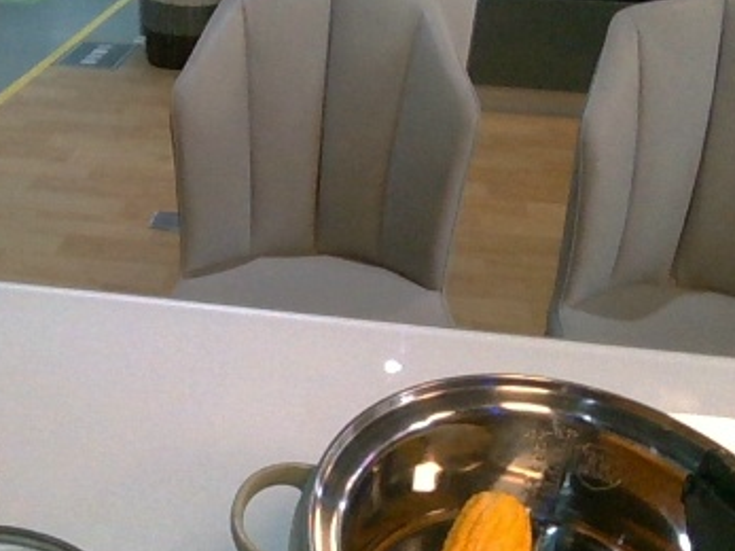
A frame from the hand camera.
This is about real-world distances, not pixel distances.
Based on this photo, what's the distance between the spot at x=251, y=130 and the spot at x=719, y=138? 2.4 ft
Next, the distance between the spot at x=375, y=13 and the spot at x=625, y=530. 3.3 ft
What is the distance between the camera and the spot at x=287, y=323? 2.6 ft
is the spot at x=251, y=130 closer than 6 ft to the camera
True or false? true
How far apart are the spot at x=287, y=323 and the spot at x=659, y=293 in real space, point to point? 3.0 ft
